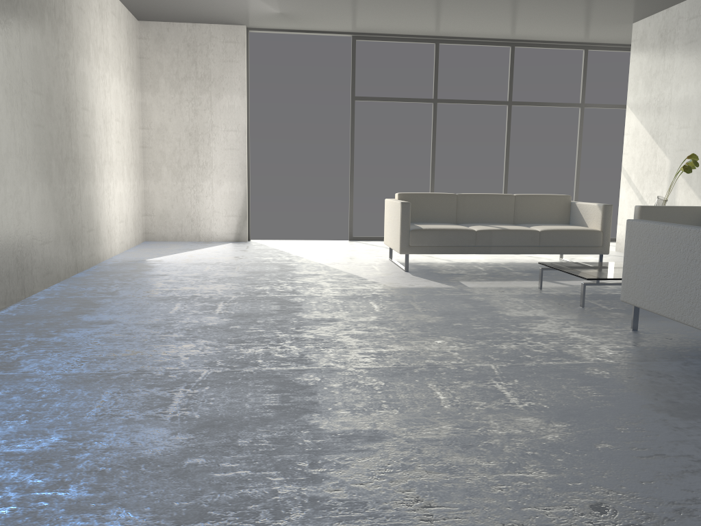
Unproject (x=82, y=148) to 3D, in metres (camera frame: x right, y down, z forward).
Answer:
(-2.17, -0.92, 4.92)

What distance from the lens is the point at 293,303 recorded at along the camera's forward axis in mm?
3797

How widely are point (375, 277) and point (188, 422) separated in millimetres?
3007

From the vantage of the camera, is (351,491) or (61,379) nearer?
(351,491)

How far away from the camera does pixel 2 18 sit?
3.51 metres

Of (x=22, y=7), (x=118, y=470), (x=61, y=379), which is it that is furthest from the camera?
(x=22, y=7)

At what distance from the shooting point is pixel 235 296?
13.1 feet

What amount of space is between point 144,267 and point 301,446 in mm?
3794

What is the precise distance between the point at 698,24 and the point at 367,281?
3961mm

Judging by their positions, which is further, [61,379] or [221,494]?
[61,379]

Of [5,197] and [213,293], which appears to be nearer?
[5,197]

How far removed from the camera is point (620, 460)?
173cm

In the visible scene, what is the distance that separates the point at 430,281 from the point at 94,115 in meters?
3.22

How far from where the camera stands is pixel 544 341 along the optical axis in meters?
3.00

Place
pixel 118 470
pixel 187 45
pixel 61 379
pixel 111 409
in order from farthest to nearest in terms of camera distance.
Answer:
pixel 187 45, pixel 61 379, pixel 111 409, pixel 118 470

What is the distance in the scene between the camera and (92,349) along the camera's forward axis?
8.99 ft

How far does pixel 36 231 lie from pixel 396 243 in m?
2.78

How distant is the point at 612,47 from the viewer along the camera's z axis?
767cm

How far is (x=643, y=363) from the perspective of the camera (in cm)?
266

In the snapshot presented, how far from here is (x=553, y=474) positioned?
1640mm

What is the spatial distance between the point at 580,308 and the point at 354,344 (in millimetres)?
1679

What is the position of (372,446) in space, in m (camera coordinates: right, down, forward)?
(0.06, 0.54, 1.79)

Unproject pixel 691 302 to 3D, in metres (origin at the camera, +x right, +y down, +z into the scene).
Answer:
(1.51, 0.17, 2.68)
